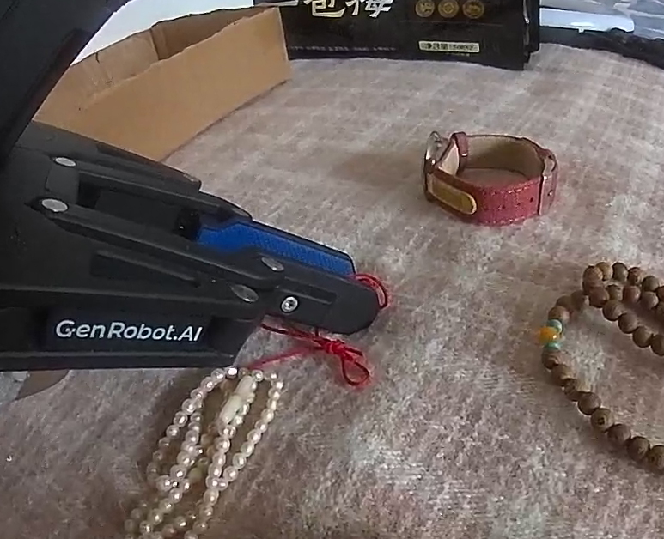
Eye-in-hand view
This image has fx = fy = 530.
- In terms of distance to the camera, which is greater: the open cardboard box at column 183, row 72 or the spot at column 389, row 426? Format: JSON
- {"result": "open cardboard box at column 183, row 72"}
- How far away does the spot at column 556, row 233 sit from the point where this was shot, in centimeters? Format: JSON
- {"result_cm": 19.9}
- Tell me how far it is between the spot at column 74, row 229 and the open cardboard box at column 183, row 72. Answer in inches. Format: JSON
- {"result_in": 9.4}
